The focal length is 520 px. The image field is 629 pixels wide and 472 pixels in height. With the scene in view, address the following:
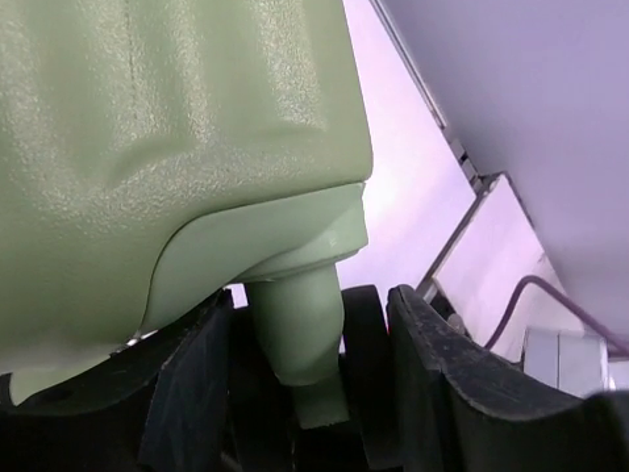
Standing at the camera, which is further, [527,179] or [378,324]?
[527,179]

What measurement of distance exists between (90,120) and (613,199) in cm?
60.4

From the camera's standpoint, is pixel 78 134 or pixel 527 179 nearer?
pixel 78 134

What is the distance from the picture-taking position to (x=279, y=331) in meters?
0.12

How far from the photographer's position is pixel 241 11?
0.331 feet

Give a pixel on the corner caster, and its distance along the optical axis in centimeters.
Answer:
[305,349], 12.6 centimeters

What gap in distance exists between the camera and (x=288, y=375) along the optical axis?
0.13 m

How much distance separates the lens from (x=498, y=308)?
1.906ft

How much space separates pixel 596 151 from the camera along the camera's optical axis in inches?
21.09

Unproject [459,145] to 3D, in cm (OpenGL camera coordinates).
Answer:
(17.5, 11.0, -60.6)

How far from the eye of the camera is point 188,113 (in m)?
0.10

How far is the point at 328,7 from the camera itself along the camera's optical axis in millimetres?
113

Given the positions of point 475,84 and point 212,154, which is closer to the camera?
point 212,154

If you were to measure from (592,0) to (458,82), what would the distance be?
0.521ft

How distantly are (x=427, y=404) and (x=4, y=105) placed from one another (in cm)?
8.3

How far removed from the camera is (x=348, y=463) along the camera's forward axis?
0.621 ft

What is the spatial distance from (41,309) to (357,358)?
7.2 cm

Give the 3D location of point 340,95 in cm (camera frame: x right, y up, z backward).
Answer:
(0.6, 3.2, -11.5)
